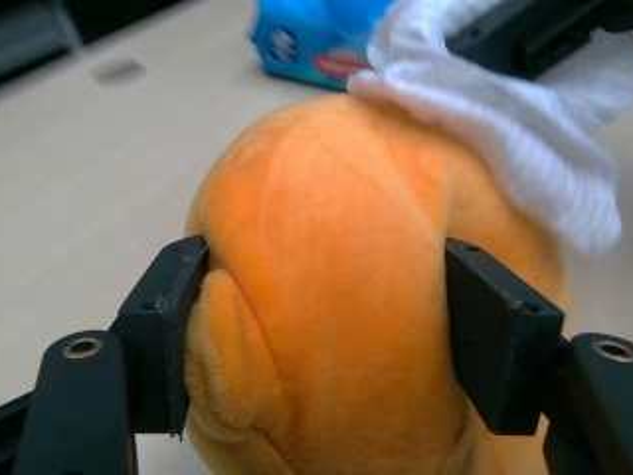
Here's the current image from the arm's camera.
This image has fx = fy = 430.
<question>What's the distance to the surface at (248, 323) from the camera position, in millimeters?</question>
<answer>77 mm.</answer>
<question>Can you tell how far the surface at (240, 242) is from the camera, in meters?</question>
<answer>0.084 m.</answer>
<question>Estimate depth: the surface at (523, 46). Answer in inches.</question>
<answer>4.4 in.</answer>
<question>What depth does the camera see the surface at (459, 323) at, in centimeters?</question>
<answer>8.5 cm.</answer>
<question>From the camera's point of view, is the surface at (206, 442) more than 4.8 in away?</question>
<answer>No.</answer>
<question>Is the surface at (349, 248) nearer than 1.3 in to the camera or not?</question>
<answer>No.</answer>
